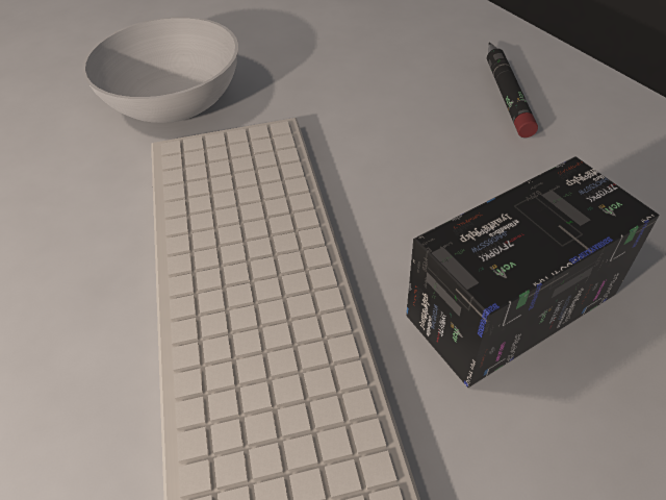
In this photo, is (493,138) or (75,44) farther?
(75,44)

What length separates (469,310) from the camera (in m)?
0.302

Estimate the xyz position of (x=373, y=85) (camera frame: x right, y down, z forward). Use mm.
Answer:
(40, -162, 563)

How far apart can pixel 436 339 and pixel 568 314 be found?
0.085 metres

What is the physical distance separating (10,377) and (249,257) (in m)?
0.170

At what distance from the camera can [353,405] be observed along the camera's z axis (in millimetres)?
324

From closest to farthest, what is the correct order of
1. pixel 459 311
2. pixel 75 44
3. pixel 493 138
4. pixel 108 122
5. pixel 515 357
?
pixel 459 311 < pixel 515 357 < pixel 493 138 < pixel 108 122 < pixel 75 44

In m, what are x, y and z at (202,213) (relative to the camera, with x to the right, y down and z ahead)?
(-0.100, -0.028, 0.435)

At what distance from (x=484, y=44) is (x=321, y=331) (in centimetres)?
40.1

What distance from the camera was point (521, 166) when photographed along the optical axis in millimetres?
476

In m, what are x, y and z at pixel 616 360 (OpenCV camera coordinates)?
(0.176, 0.069, 0.354)

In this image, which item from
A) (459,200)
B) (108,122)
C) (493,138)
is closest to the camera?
(459,200)

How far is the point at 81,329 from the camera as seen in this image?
0.386 m

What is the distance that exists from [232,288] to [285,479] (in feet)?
0.436

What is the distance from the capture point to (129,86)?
1.834 feet

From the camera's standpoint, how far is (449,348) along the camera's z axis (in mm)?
344

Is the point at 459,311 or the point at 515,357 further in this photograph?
the point at 515,357

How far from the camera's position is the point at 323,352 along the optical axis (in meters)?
0.347

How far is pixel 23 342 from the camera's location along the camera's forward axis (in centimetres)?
38.2

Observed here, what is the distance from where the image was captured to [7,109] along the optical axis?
1.846 feet

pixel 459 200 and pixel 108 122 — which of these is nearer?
pixel 459 200

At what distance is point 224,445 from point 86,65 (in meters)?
0.380

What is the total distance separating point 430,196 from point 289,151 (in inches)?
4.80
